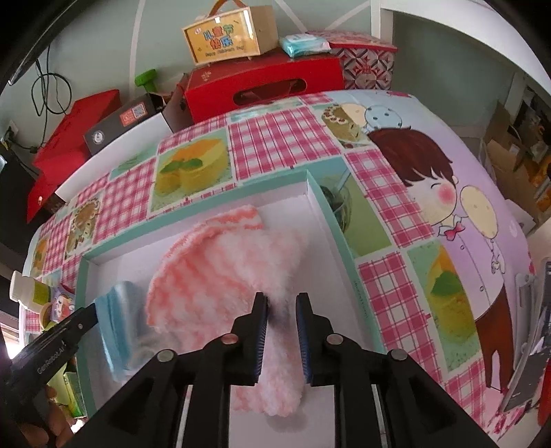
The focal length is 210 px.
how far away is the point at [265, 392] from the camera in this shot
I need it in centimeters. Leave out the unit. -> 11.2
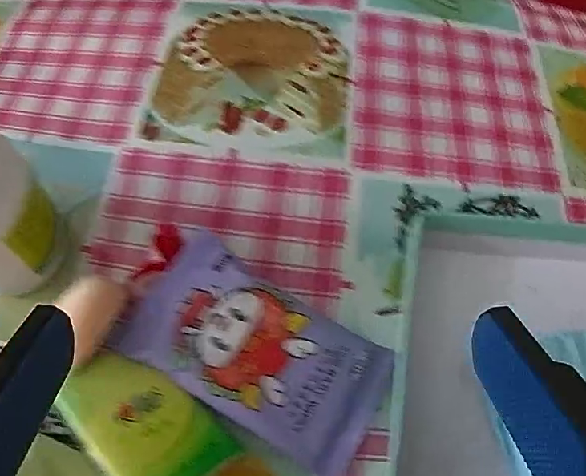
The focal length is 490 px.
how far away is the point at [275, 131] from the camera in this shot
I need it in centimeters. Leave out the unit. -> 26.2
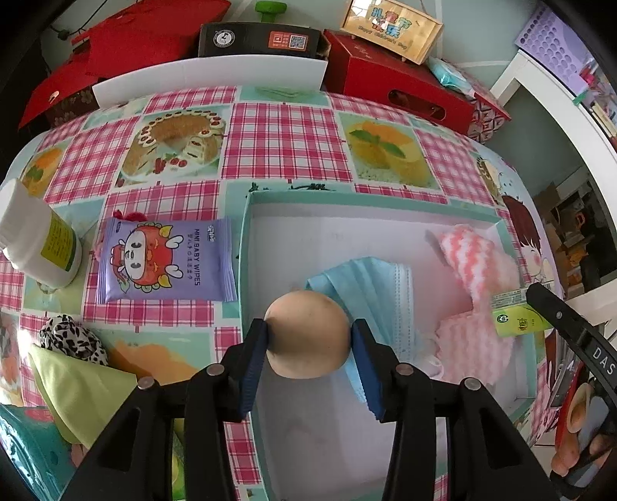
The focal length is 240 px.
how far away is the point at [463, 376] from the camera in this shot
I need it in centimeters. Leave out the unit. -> 16.1
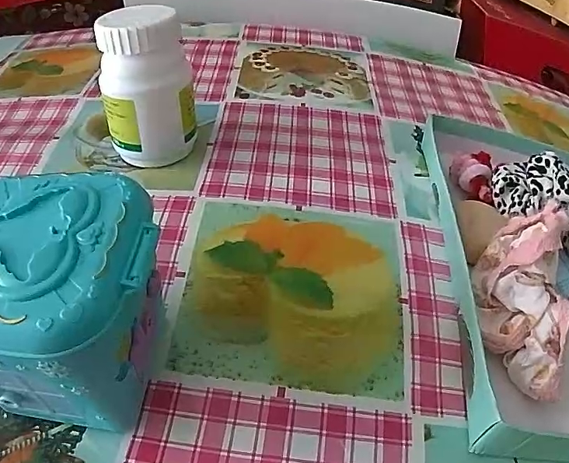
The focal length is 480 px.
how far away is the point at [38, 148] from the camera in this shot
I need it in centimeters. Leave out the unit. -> 32.8
